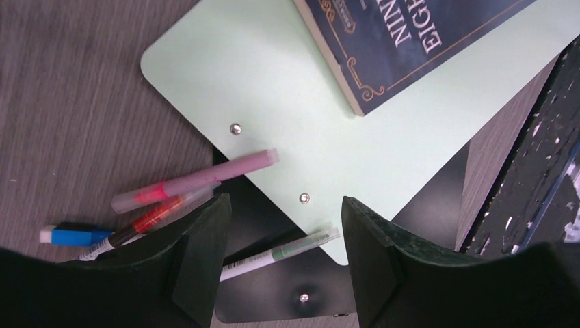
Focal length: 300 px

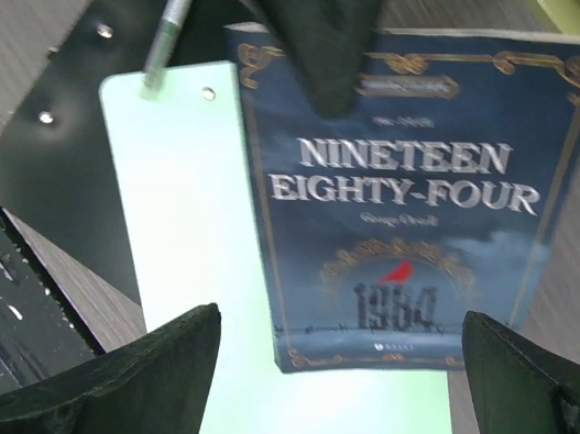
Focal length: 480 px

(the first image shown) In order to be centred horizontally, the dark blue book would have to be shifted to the left.
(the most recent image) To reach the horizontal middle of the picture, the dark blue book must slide left.
